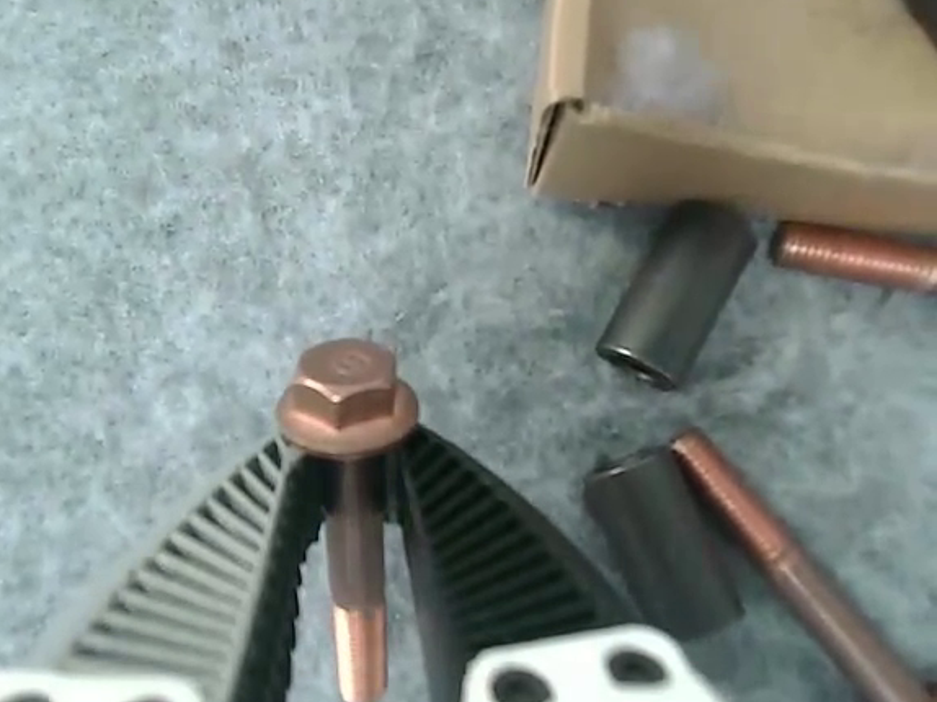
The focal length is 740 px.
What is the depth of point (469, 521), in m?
0.10
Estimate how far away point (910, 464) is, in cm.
16.3
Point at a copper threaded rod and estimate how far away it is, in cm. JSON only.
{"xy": [823, 250], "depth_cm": 16.4}
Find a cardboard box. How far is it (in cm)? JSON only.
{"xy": [794, 119], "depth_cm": 18.6}
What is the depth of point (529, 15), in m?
0.19
